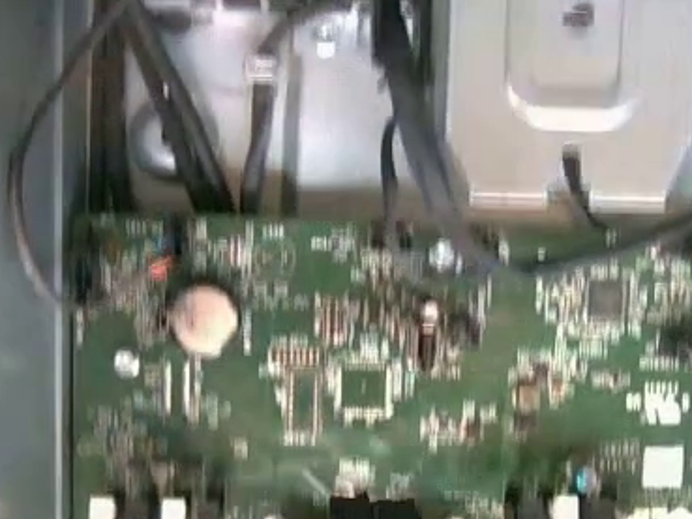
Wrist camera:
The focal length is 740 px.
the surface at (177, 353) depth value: 229mm
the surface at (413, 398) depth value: 235mm
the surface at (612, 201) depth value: 148mm
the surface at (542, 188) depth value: 145mm
